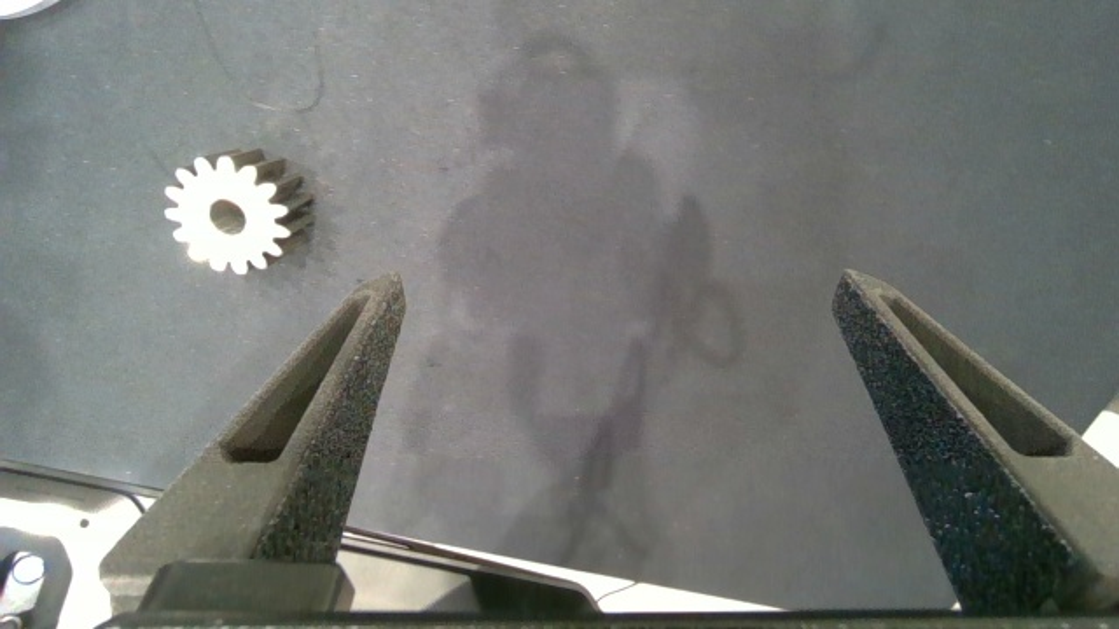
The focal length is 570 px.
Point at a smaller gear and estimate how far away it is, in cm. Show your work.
Pixel: (242, 207)
Edge pixels: (226, 152), (250, 263)
Apparent size = √((250 - 226)² + (263 - 152)²) = 114 px
Actual size ≈ 4.6 cm
Distance from the camera = focal length × actual size / apparent size = 570 × 4.6 / 114 = 23.0 cm
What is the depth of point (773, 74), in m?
0.25
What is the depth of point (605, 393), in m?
0.31
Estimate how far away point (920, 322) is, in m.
0.10
